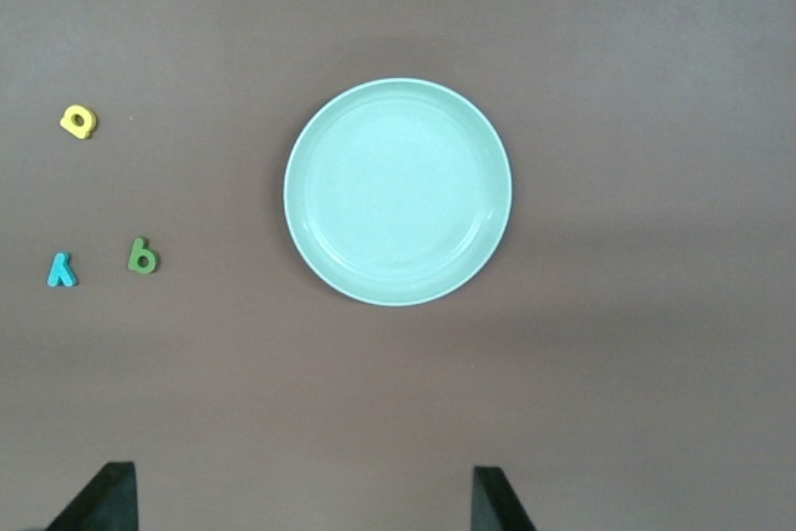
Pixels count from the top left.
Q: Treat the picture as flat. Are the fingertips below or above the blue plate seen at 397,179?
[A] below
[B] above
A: [A] below
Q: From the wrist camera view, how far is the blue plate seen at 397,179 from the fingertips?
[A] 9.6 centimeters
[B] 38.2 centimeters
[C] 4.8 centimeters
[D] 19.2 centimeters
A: [B] 38.2 centimeters
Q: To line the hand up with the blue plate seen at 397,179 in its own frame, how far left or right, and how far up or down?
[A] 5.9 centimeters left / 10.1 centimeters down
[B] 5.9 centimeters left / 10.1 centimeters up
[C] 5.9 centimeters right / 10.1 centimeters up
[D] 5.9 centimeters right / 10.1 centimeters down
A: [C] 5.9 centimeters right / 10.1 centimeters up
